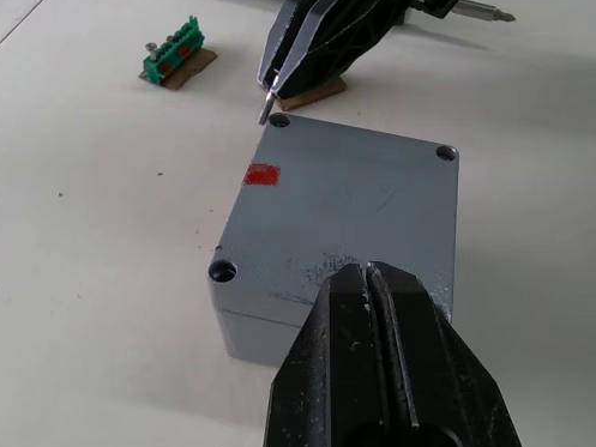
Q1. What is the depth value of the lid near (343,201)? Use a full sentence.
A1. The distance between the lens and the lid near (343,201) is 15.8 cm.

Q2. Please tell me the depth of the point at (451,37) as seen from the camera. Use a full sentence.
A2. From where the picture was taken, the point at (451,37) is about 32.0 cm away.

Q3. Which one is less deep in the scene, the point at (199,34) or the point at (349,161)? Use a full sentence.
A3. Looking at the point at (199,34) and the point at (349,161), the camera sits closer to the point at (349,161).

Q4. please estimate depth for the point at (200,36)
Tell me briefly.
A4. The point at (200,36) is at a depth of 28.9 cm.

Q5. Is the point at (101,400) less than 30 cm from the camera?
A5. yes

